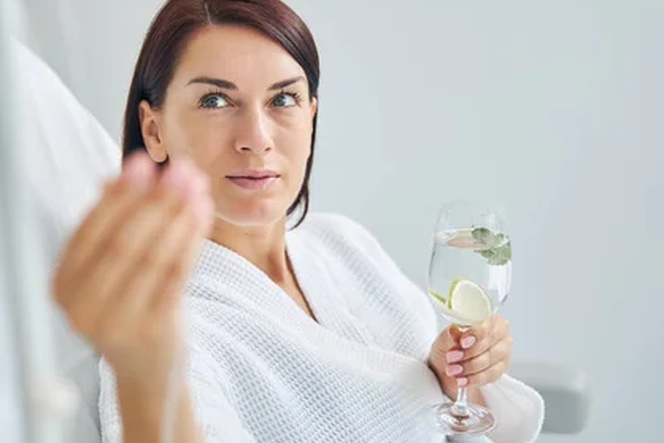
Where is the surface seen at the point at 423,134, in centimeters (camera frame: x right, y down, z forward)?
(19, -18, 208)

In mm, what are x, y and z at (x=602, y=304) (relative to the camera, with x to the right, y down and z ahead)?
(579, 176, 2188)

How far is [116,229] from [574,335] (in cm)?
174

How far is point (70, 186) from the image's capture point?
4.53ft

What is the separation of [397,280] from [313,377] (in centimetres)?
37

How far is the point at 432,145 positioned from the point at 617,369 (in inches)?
25.3

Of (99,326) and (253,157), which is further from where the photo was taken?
(253,157)

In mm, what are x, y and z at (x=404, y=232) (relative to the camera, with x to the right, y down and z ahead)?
(153, 23, 2142)

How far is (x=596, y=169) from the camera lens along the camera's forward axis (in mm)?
2097

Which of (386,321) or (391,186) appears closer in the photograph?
(386,321)

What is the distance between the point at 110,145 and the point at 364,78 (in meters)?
0.70

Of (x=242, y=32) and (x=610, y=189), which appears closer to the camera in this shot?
(x=242, y=32)

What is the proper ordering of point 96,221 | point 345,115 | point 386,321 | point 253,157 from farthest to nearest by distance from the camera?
point 345,115 → point 386,321 → point 253,157 → point 96,221

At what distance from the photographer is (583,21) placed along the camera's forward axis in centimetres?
202

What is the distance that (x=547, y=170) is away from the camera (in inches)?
82.9

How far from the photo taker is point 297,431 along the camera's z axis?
1.25 m

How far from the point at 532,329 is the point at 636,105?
52 centimetres

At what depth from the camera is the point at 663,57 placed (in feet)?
6.69

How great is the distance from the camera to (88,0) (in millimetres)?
1852

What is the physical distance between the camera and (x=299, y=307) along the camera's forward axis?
142cm

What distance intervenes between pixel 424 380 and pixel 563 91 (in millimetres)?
854

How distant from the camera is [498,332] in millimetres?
1437

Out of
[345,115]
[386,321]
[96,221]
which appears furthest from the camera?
[345,115]
